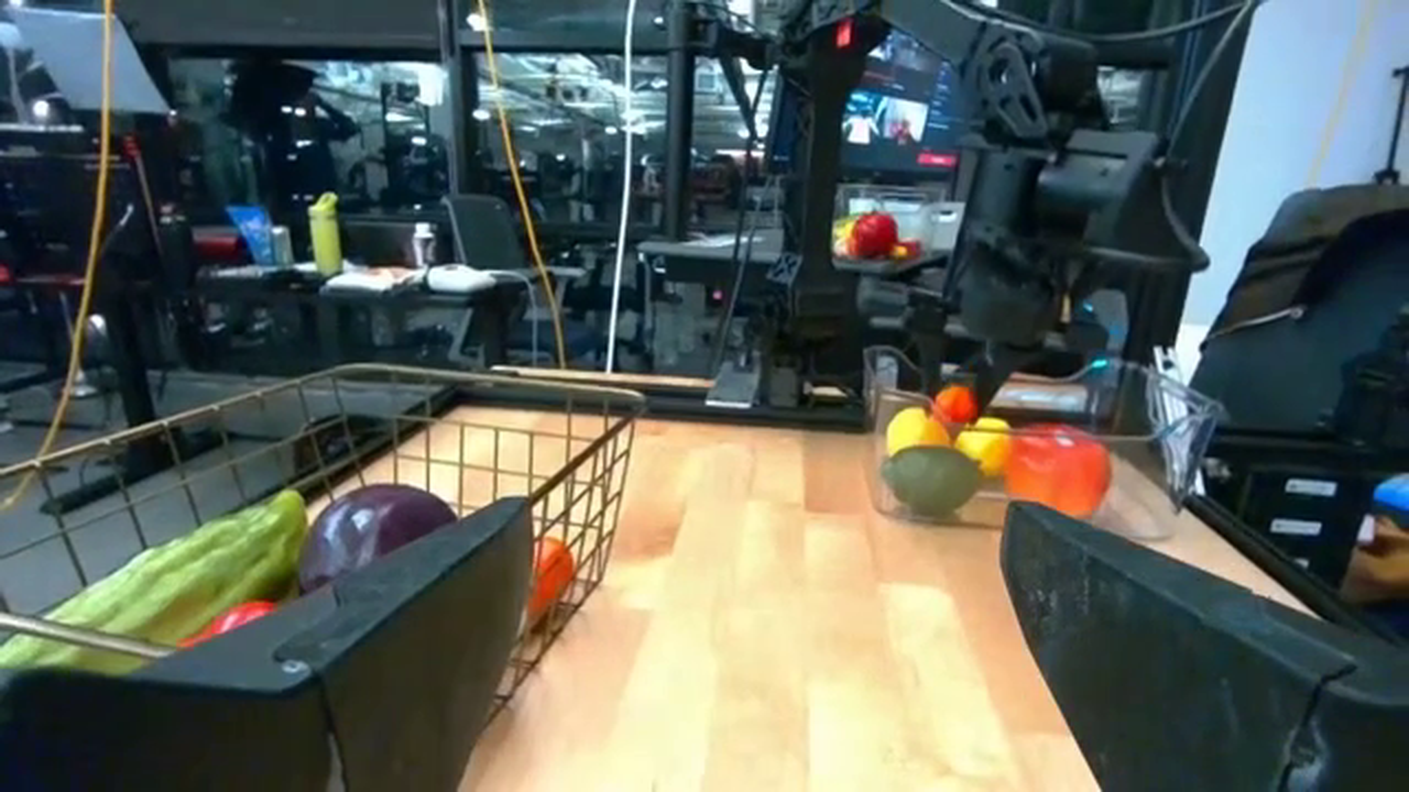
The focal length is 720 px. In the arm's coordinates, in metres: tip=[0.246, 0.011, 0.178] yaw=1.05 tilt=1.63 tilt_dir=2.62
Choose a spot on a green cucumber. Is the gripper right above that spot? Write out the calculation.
Green cucumber: at (168, 577)
Spot straight below the gripper: below the picture
Offset right in the picture: about -0.230 m
Offset up in the picture: about 0.158 m
Picture right, in the arm's axes = (cos(yaw), sin(yaw)) = (cos(1.05), sin(1.05)) = (0.498, 0.867)
Picture up, in the arm's axes = (-sin(yaw), cos(yaw)) = (-0.867, 0.498)
Move = offset right * picture right + offset up * picture up = -0.230 * (0.498, 0.867) + 0.158 * (-0.867, 0.498) = (-0.252, -0.121) m
Target = tip + move = (0.246, 0.011) + (-0.252, -0.121) = (-0.006, -0.110) m
Length of the move = sqrt((-0.252)^2 + (-0.121)^2) = 0.280 m
Lined up (within 0.02 m)? 0.280 >= 0.02, so no
